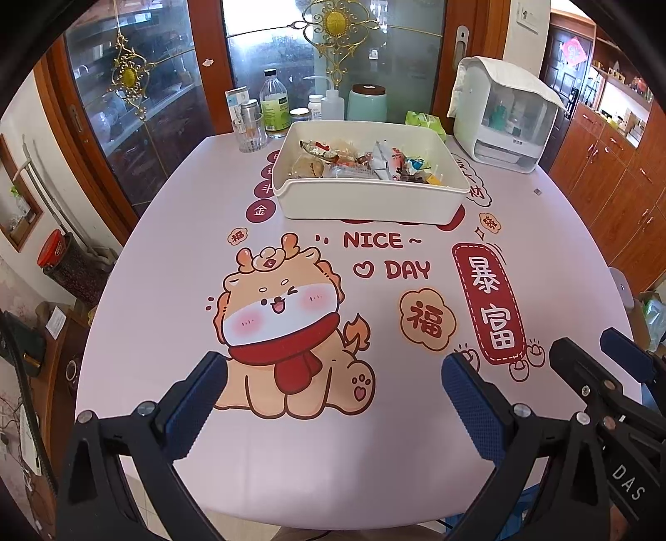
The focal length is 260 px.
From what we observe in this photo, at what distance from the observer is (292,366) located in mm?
286

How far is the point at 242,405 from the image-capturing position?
0.259 meters

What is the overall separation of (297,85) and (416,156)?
39.5 centimetres

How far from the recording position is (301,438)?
0.241m

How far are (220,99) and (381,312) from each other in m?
0.732

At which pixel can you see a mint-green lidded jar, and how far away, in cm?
(366, 102), 51.5 cm

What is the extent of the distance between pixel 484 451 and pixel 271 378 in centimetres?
25.4

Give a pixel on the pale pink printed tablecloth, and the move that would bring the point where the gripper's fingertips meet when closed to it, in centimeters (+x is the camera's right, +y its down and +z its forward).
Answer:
[167, 258], offset (-28.7, -7.6, 25.1)

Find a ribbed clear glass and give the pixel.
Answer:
(252, 133)

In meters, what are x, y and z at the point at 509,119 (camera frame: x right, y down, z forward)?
(0.449, -0.411, 0.429)

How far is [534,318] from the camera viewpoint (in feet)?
1.009

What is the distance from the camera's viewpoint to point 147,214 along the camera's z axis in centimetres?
45.6

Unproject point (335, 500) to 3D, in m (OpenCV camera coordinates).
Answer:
(0.005, 0.232, 0.200)

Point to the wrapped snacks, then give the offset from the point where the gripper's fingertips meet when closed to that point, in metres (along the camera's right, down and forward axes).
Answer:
(375, 160), offset (0.076, -0.244, 0.272)

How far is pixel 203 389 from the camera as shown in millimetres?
82

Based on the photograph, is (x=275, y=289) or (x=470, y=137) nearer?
(x=275, y=289)

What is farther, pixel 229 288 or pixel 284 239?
pixel 284 239

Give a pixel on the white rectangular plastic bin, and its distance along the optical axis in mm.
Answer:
(366,204), 379 mm

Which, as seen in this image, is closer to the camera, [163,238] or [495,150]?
[163,238]

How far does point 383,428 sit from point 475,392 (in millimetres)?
206

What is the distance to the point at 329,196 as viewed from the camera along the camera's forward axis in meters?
0.367

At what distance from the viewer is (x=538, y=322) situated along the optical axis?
30.4 cm
